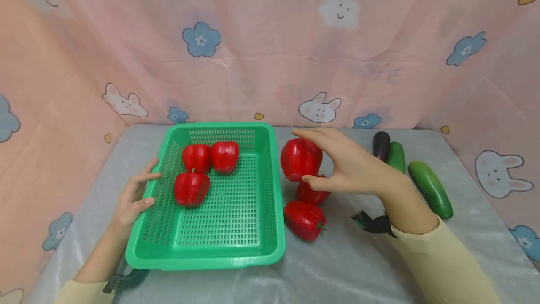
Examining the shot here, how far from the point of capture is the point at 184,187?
0.447 meters

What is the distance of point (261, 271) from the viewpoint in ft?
1.341

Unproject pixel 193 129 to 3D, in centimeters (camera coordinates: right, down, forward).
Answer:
(-17.9, -6.5, 53.0)

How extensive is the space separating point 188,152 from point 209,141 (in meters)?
0.070

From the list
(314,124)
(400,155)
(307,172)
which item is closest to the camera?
(307,172)

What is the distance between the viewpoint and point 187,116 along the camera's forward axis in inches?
25.34

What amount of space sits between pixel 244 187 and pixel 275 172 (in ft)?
0.413

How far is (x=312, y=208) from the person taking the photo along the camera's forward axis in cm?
44.0

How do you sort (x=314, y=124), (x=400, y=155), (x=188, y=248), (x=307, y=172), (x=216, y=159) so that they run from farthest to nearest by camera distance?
(x=314, y=124), (x=400, y=155), (x=216, y=159), (x=188, y=248), (x=307, y=172)

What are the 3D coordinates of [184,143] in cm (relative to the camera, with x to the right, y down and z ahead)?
(-20.3, -2.6, 53.2)

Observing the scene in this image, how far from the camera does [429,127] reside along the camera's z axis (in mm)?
659

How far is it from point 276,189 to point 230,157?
0.159m

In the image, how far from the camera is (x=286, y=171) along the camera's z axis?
1.217ft

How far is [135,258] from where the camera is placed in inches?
12.98

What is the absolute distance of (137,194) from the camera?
0.421 meters

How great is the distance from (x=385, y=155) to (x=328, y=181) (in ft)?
1.109

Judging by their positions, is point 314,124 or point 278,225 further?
point 314,124

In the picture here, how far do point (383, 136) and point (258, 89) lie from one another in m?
0.391

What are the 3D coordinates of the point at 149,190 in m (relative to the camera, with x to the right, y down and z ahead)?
(-0.228, 0.087, 0.410)

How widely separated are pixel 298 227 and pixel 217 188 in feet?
0.736

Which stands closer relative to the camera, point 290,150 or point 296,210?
point 290,150

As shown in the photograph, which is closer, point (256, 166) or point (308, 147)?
point (308, 147)

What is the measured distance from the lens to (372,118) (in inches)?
24.98
